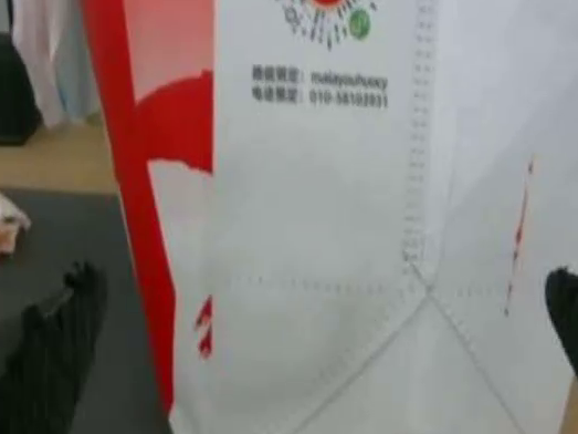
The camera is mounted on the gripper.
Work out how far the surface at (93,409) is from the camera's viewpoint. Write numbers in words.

Thirty-three centimetres

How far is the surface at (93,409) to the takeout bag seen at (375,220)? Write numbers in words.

Twenty centimetres

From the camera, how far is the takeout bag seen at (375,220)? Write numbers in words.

Twenty-four centimetres

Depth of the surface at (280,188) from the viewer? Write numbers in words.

Twenty-three centimetres

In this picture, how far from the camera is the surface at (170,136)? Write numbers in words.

Twenty-three centimetres

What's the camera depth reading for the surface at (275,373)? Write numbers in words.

Twenty-five centimetres

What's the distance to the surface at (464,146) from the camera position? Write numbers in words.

Twenty-four centimetres

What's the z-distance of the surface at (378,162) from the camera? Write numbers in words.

Twenty-three centimetres

